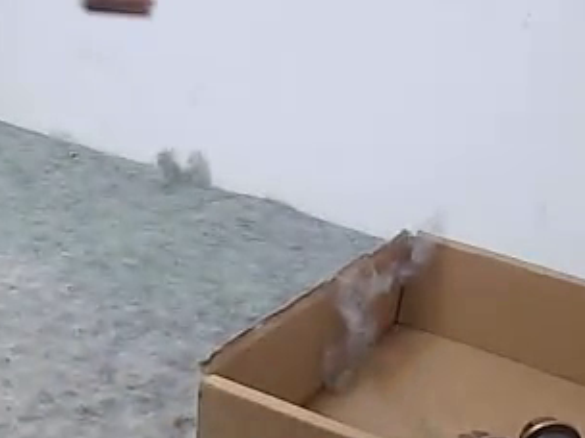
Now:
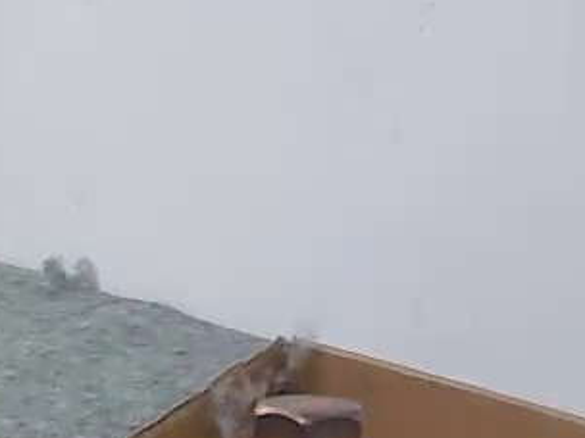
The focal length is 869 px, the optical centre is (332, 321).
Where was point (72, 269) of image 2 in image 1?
[185, 163]
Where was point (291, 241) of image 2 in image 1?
[412, 135]
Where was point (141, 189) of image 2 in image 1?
[257, 79]
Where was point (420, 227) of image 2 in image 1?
[552, 121]
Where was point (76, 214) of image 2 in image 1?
[191, 105]
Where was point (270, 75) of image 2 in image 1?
out of view
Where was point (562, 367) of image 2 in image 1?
out of view
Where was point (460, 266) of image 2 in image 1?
out of view
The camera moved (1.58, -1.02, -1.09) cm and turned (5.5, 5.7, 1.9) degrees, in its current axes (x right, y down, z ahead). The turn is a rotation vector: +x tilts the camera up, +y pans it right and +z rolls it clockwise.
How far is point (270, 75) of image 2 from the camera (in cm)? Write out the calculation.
In image 1: out of view, so can't triangulate
Estimated depth ≈ 45.9 cm
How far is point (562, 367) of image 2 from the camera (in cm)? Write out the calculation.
In image 1: out of view, so can't triangulate
Estimated depth ≈ 45.5 cm
